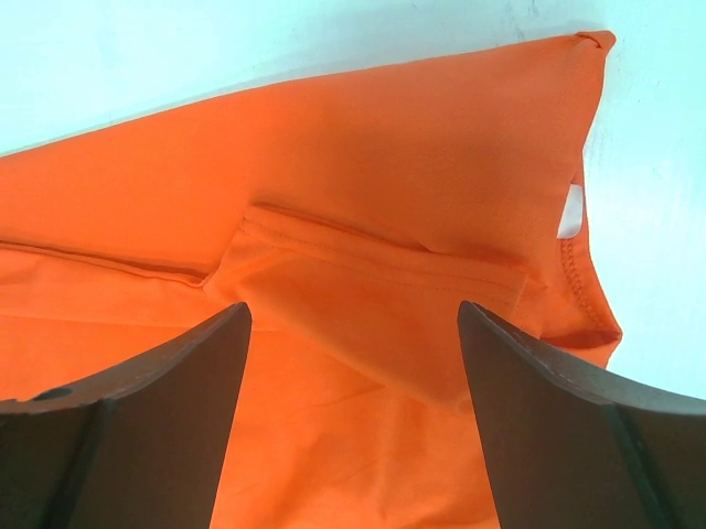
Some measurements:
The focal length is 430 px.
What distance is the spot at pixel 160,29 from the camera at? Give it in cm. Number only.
24.6
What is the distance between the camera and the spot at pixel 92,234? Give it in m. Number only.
0.283
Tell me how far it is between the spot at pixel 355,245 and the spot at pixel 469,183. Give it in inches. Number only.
2.6
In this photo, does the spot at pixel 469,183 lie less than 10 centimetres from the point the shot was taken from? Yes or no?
no
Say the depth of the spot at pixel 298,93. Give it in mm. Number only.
229
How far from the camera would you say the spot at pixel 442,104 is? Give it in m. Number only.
0.210
